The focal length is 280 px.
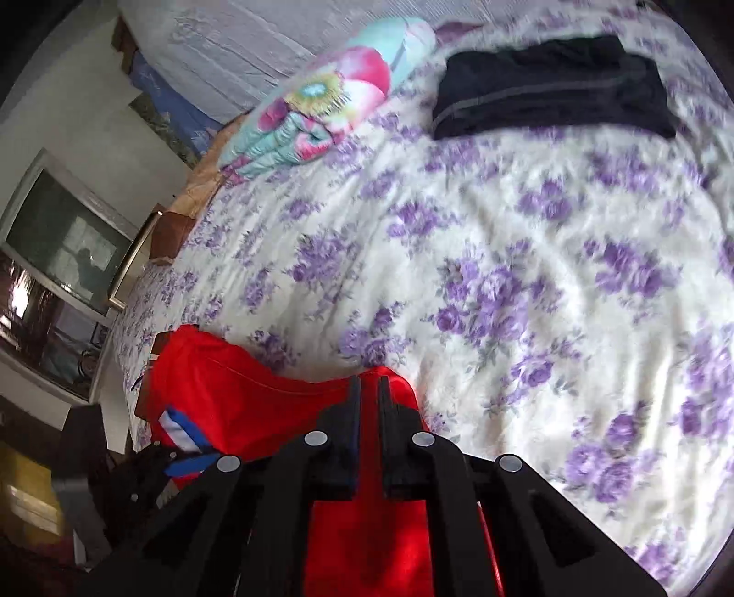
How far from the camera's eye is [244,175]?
0.51 m

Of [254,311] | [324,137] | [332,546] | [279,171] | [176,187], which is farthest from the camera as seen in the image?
[176,187]

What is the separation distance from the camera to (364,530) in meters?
0.11

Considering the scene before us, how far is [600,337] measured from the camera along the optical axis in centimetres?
10.5

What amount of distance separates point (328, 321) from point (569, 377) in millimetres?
168

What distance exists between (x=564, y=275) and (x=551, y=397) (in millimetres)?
68

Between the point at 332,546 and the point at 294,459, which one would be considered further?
the point at 332,546

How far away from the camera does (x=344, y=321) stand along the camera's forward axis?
0.20 meters

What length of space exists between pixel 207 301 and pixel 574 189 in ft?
1.40

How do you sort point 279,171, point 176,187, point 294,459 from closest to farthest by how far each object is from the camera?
point 294,459 < point 279,171 < point 176,187

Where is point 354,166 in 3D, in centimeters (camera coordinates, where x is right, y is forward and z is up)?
(-1.7, 29.8, 17.1)

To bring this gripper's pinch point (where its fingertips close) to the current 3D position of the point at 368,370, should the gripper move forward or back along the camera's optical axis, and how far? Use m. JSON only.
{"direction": "forward", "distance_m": 0.045}

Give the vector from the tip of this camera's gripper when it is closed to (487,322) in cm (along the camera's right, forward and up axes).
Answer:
(6.4, 1.8, 3.1)

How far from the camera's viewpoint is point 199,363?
22.0 cm

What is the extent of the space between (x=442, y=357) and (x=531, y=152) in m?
0.19

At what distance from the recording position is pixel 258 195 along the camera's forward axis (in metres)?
0.41

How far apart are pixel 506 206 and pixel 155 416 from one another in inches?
14.56

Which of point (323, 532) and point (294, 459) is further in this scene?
point (323, 532)

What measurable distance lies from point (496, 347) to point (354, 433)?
0.297 ft

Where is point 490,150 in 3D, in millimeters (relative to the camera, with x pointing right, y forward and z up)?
(108, 205, 144)

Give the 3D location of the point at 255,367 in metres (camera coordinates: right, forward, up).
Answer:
(-0.090, 0.208, -0.043)

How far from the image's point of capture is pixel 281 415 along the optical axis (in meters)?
0.18

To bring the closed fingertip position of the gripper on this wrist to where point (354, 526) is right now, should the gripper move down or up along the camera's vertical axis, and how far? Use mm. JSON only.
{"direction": "down", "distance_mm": 73}

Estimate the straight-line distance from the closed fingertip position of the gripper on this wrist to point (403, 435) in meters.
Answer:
0.05

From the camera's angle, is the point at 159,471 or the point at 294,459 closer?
the point at 294,459

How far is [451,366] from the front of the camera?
14.8 centimetres

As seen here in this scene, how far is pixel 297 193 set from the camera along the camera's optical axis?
32.0 cm
